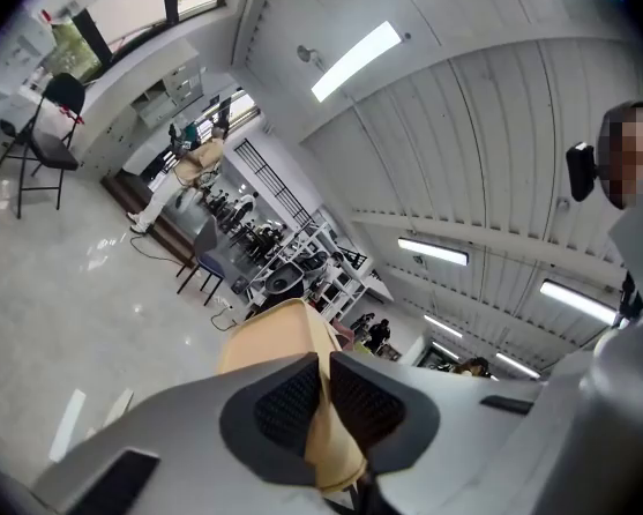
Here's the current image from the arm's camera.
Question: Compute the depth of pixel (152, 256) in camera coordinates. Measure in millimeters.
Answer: Maybe 1471 millimeters.

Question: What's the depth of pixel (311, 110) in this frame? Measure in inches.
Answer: I'd say 89.6 inches.

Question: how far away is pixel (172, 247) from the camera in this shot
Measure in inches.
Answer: 75.8 inches from the camera.

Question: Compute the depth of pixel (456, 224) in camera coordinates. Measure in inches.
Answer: It's about 85.5 inches away.

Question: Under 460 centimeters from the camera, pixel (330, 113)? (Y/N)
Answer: Y

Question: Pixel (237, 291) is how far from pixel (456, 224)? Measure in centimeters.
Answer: That's roughly 364.4 centimeters.

